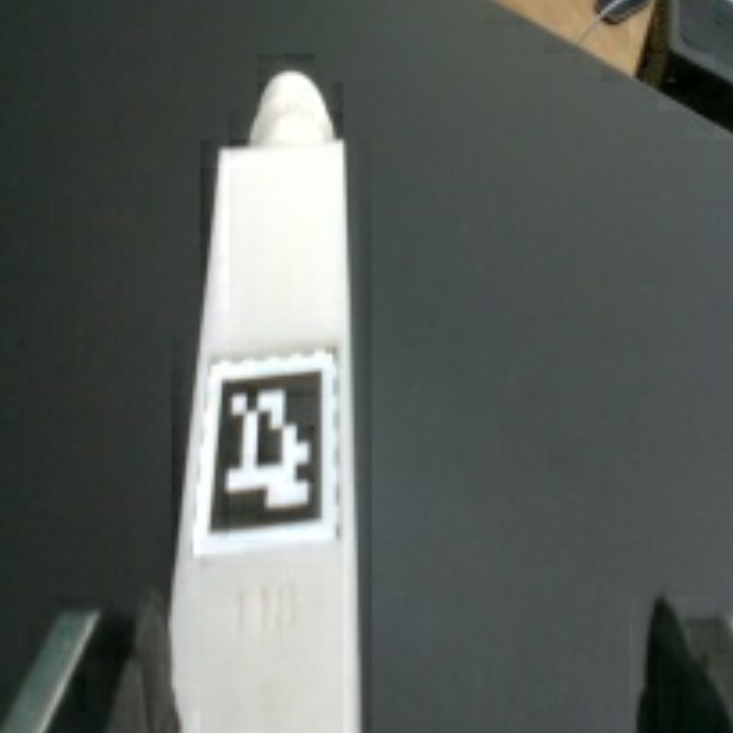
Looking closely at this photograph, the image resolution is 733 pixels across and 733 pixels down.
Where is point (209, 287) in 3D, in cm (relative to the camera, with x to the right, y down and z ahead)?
(-3.2, -0.9, 11.7)

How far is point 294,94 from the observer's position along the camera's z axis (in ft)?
0.502

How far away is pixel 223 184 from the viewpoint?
0.129m

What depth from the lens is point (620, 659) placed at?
127mm

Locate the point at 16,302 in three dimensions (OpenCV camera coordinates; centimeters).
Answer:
(-9.3, -1.0, 15.2)

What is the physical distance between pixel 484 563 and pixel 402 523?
0.020 metres

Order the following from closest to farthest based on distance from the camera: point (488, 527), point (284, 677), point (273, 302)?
point (284, 677) < point (273, 302) < point (488, 527)

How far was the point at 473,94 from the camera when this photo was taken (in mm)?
208

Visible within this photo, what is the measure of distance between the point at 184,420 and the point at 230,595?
5.8 cm

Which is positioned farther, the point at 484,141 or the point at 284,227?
the point at 484,141

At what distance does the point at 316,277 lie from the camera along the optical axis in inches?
4.71

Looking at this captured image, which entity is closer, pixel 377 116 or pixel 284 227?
pixel 284 227

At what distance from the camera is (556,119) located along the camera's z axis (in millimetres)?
206

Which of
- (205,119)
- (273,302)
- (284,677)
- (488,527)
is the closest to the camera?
(284,677)

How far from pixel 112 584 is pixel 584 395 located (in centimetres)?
12.2

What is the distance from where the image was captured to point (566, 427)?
0.495 ft

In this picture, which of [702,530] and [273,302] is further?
[702,530]

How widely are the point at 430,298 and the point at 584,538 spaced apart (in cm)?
5.6

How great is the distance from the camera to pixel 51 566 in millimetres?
125

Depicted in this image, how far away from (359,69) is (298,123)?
6.7 centimetres

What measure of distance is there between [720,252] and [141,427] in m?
0.181

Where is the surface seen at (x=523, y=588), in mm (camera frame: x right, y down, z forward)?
(37, 29, 132)

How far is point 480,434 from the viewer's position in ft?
0.484
